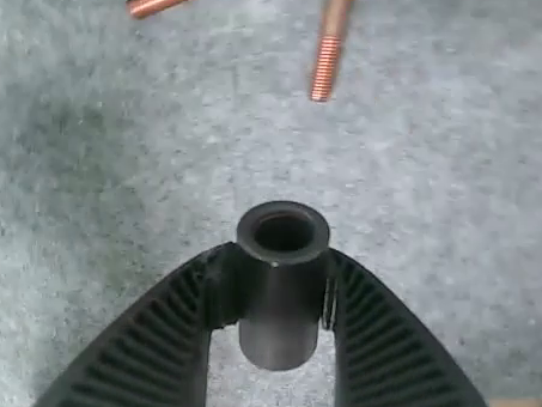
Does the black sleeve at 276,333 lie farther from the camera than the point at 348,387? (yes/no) yes
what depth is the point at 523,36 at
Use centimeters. 20.6 centimeters
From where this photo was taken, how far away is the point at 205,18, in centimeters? 22.5 centimeters
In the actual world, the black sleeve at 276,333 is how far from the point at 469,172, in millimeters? 141 millimeters
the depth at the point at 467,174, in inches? 9.0 inches
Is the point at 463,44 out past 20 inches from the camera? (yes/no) no
